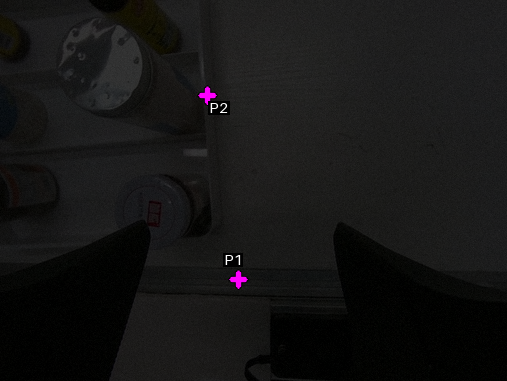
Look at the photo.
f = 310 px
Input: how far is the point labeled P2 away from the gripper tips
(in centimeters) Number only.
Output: 19.3
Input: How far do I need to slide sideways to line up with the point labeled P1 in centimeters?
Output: left by 1.2
